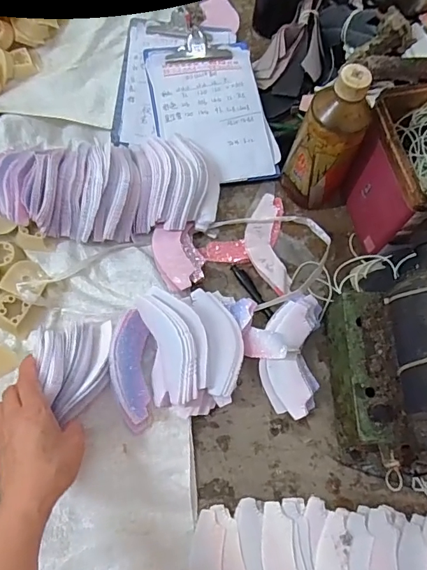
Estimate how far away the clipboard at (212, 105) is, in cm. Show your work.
Opposite edges: (220, 45), (221, 183)
Physical size ≈ 18.3 cm
Size in the image = √((221 - 220)² + (183 - 45)²) = 138 px
Focal length ≈ 450 px
Depth = focal length × physical size / size in the image = 450 × 18.3 / 138 = 59.7 cm
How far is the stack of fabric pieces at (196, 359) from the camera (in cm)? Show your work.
Opposite edges: (196, 290), (196, 415)
Physical size ≈ 13.2 cm
Size in the image = 415 - 290 = 125 px
Depth = focal length × physical size / size in the image = 450 × 13.2 / 125 = 47.5 cm
